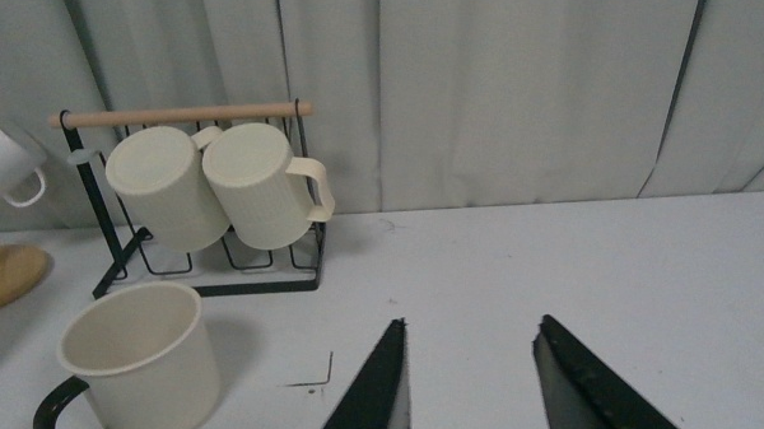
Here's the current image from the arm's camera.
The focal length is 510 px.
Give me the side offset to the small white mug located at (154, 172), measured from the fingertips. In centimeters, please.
left 21.3

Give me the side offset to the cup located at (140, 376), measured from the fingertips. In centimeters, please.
left 17.7

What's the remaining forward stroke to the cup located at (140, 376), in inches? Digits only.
5.8

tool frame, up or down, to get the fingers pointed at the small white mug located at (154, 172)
down

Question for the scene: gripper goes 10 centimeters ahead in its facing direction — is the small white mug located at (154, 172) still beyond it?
Yes

